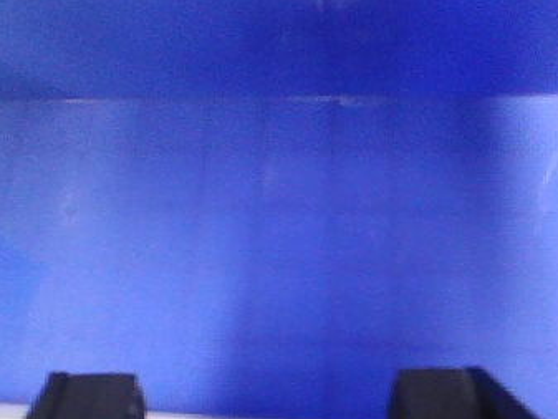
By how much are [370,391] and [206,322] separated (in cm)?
7.2

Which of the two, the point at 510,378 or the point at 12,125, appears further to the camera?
the point at 12,125

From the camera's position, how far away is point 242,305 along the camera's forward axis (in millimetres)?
344

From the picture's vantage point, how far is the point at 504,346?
1.077 ft

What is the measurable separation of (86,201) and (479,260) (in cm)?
18.1

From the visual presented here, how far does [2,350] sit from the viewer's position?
34.1cm

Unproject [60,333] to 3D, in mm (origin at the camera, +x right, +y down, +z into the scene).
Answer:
(-90, 51, 334)

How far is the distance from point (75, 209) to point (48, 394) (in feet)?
0.96

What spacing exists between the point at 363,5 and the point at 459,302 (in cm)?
12.7

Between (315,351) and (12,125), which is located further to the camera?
(12,125)

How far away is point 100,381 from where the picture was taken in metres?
0.10

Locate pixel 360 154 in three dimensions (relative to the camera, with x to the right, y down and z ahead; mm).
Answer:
(38, -26, 385)

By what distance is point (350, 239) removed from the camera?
0.36 meters

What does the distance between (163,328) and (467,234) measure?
0.448 feet

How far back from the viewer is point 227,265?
35.7 cm

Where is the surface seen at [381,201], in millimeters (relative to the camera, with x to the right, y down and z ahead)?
(46, -4, 370)

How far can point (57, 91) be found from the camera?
404 millimetres

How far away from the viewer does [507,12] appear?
13.20 inches

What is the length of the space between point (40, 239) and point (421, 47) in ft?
0.63

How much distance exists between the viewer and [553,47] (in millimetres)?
356
